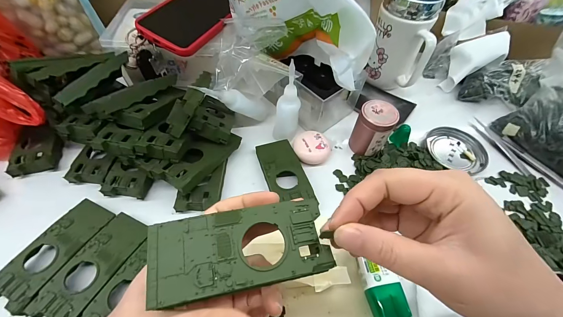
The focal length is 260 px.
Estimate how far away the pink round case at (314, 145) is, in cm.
34.7
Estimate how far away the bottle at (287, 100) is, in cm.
31.9
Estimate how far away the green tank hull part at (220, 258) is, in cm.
15.4
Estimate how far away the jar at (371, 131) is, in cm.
33.7
